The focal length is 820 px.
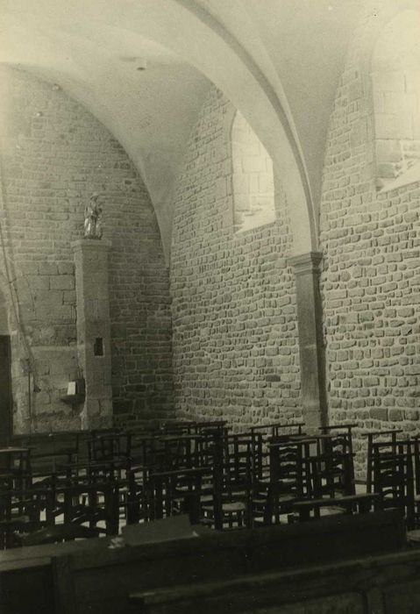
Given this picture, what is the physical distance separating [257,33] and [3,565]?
789 cm

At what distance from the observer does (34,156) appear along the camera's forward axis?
44.2ft

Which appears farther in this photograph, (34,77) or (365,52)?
(34,77)

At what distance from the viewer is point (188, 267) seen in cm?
1370

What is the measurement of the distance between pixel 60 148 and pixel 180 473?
9.43 metres

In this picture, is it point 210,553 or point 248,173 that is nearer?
point 210,553

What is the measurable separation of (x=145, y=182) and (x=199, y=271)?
200cm

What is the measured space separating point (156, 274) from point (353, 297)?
5226 mm

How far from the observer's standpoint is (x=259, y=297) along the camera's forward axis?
1173 cm

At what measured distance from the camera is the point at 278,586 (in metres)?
2.75

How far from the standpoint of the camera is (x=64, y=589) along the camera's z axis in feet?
9.18

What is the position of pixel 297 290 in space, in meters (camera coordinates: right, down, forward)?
(1.14, -0.21, 10.67)

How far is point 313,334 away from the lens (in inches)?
407

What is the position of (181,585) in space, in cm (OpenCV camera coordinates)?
(-10, 95, 281)

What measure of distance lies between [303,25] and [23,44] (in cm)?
462

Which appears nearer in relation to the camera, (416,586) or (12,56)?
(416,586)

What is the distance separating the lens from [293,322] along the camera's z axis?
1097cm

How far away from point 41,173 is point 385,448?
291 inches

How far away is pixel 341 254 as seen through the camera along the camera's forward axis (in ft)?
32.8

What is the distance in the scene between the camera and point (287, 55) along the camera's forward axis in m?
9.75

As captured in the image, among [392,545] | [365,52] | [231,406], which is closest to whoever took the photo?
[392,545]

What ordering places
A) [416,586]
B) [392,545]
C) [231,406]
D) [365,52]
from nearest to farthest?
[416,586] < [392,545] < [365,52] < [231,406]

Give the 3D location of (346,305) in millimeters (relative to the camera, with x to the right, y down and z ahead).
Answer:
(1653, -16, 9930)
